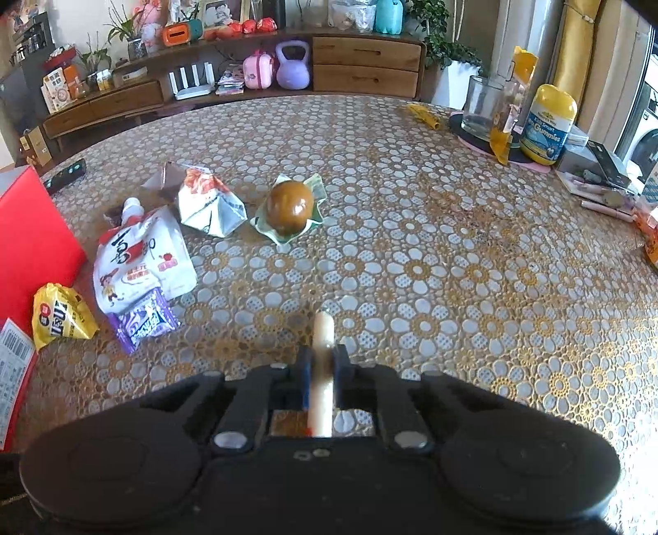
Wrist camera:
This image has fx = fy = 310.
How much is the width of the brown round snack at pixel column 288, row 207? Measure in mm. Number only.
34
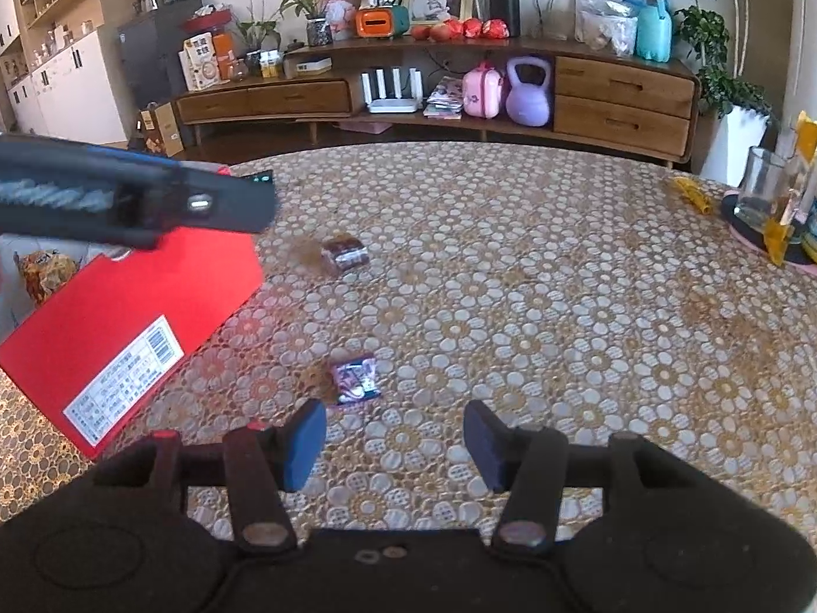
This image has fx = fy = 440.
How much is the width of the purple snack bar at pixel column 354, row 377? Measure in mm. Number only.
25
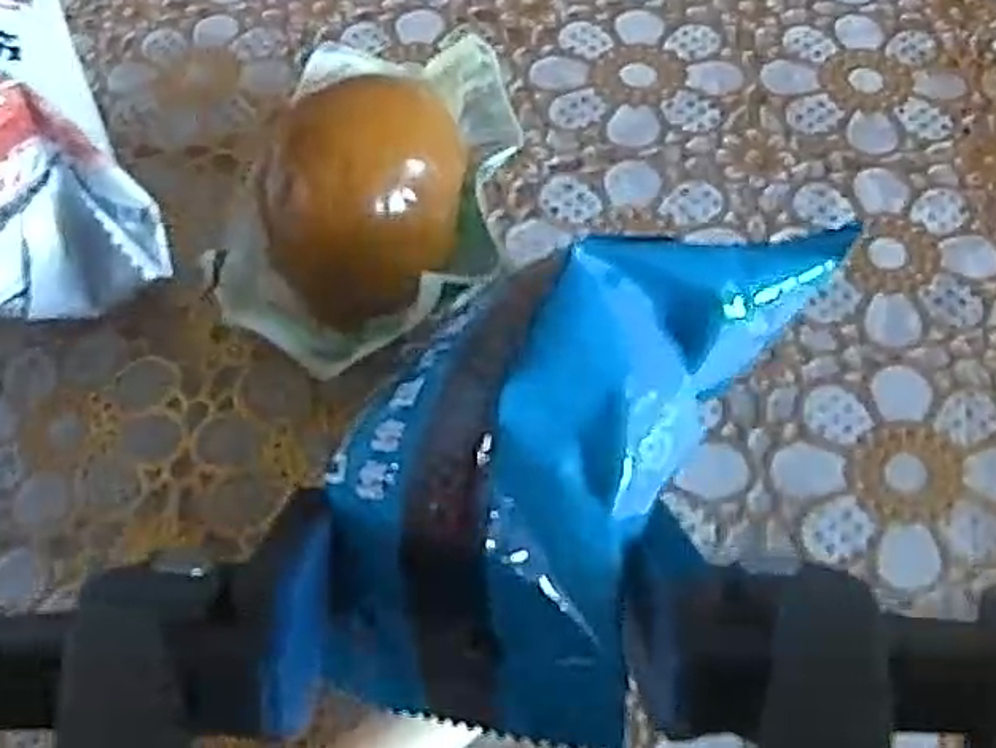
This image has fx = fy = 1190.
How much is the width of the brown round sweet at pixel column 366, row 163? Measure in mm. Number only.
36
